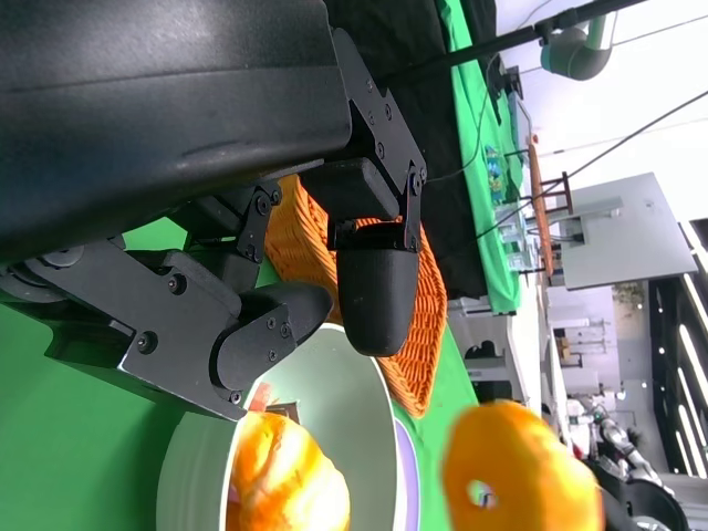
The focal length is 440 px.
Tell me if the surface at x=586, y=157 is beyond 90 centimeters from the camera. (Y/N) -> Y
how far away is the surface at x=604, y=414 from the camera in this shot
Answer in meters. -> 2.330 meters
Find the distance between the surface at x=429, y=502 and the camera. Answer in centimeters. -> 64.0 centimeters
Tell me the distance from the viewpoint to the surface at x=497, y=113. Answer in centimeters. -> 121.9 centimeters
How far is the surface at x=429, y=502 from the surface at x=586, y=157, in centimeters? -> 186.2 centimeters
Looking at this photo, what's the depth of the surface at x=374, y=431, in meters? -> 0.367 meters
